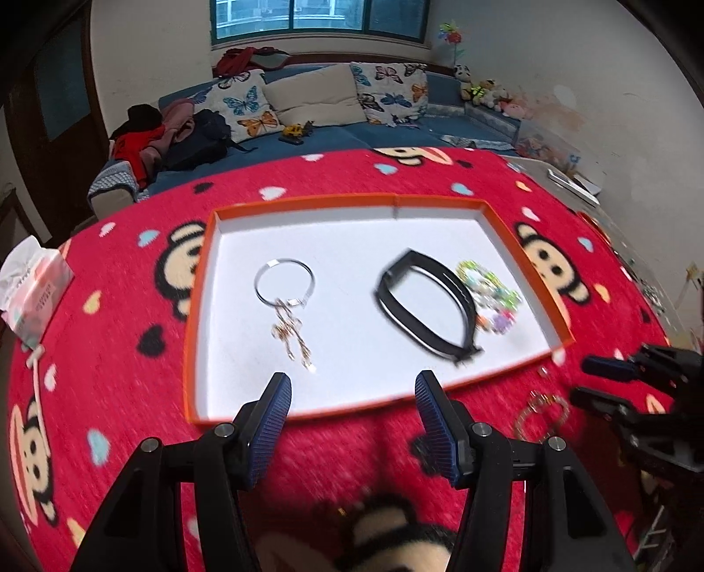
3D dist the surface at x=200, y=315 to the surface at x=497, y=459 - 197 mm
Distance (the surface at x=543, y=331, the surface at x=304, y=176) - 336 mm
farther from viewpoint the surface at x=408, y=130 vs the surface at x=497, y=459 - the surface at x=408, y=130
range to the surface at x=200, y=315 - 177 mm
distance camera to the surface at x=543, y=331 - 217 mm
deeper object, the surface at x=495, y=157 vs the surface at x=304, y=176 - the surface at x=495, y=157
